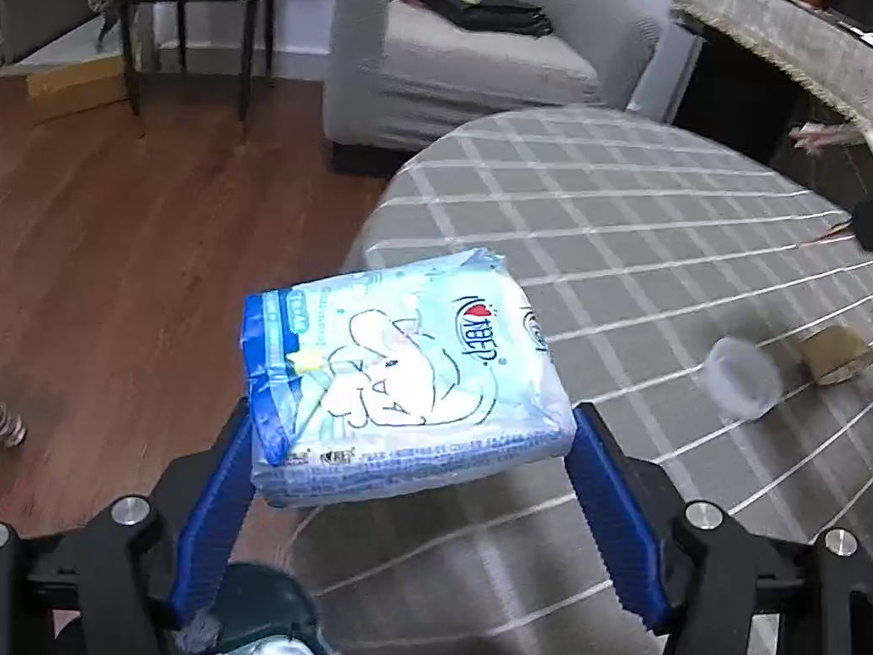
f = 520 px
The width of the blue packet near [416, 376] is 0.069 m.
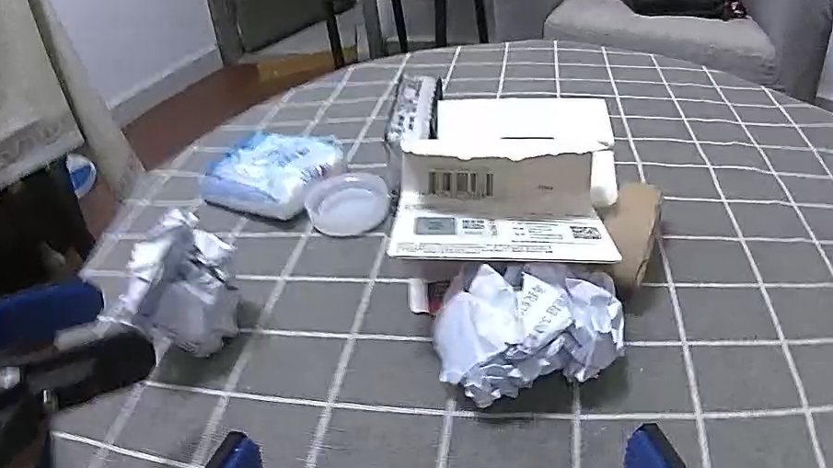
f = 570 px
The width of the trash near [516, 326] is 0.036 m.
